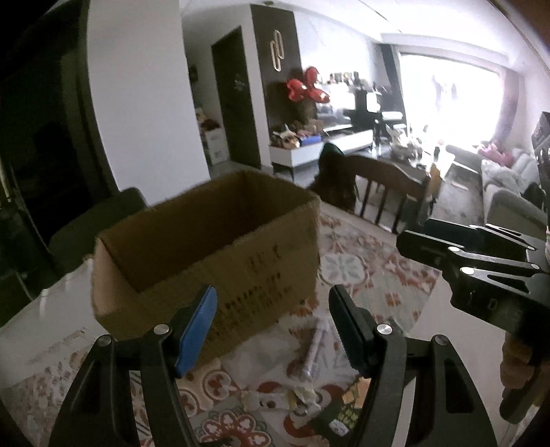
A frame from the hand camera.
Operator: Who's closer to the camera, pixel (359, 189) or the desk located at (371, 271)?
Robot: desk located at (371, 271)
Operator: Which has the larger distance to the camera, pixel (437, 149) or pixel (377, 265)?
Robot: pixel (437, 149)
Operator: Please tell me whether pixel (249, 399) or pixel (332, 156) is farther from the camera.
Robot: pixel (332, 156)
Operator: Which of pixel (129, 86) and pixel (386, 94) is at the greater distance from the camera?
Robot: pixel (386, 94)
